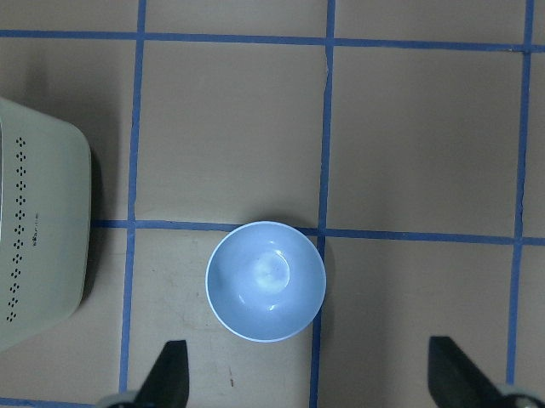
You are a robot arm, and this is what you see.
Relative to the camera, point (174, 373) sits at a depth of 127 mm.
Of point (25, 195) and point (246, 178), the lower depth value goes to point (25, 195).
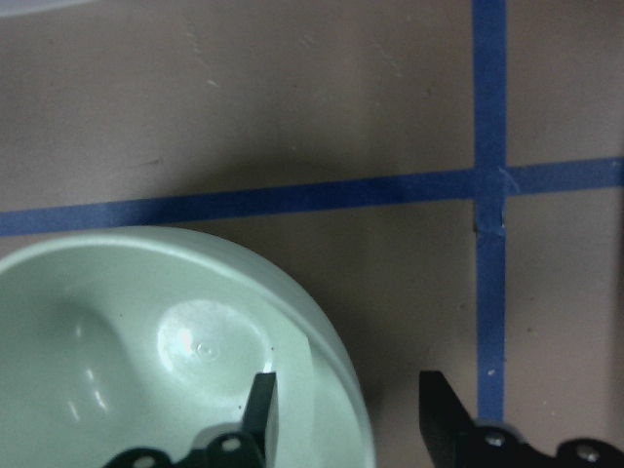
Relative to the camera, point (175, 61) sits at a depth of 153 mm.
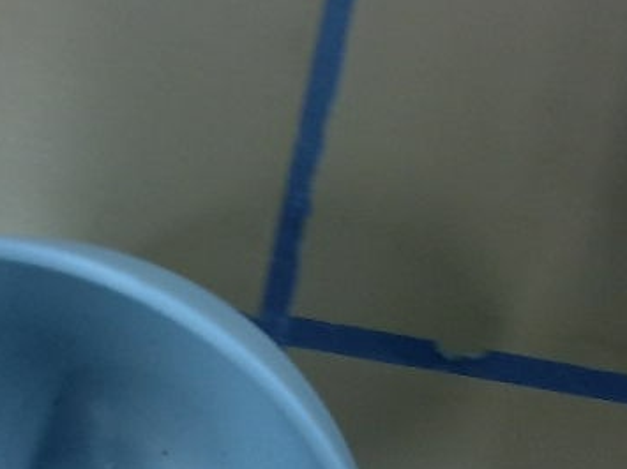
Relative to the camera, point (152, 97) sits at a depth of 256 mm.
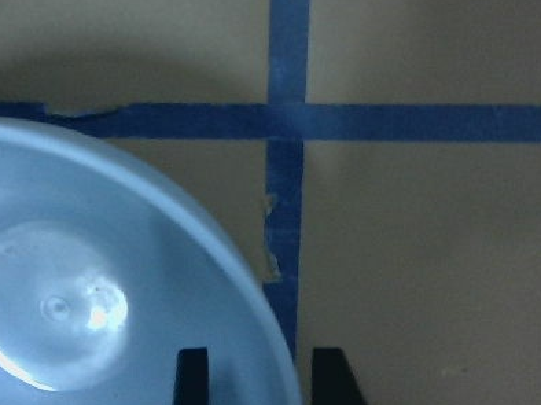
Relative to the camera, point (6, 391) sits at a depth of 182 mm.
